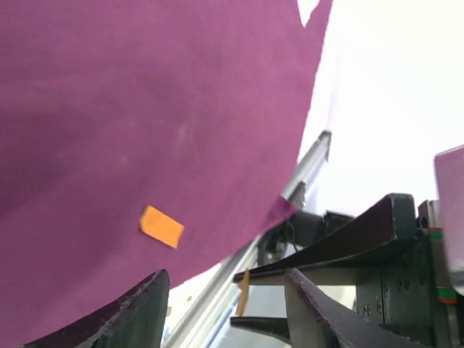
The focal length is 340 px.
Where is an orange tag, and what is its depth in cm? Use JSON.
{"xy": [157, 225], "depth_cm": 26.8}
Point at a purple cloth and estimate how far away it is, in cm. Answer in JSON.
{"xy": [104, 109], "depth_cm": 19.3}
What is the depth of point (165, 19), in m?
0.216
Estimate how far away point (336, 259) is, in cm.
16.7
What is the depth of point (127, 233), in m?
0.240
